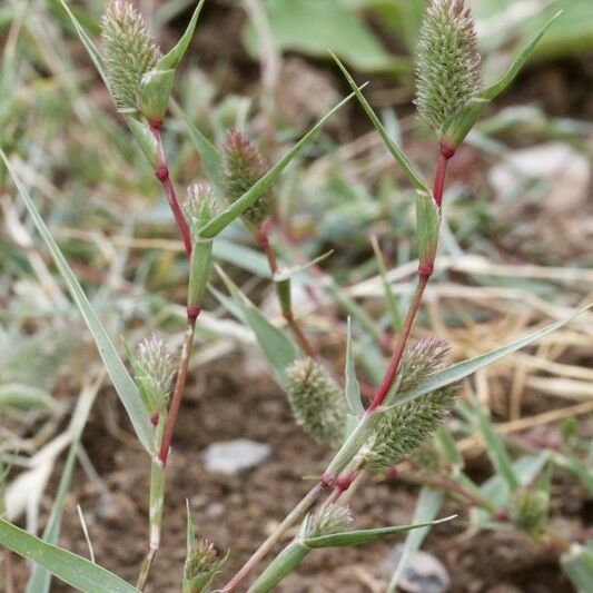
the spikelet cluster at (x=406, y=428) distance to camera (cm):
30.4
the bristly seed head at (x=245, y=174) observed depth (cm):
33.1
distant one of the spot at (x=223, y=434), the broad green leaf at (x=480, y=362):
spot at (x=223, y=434)
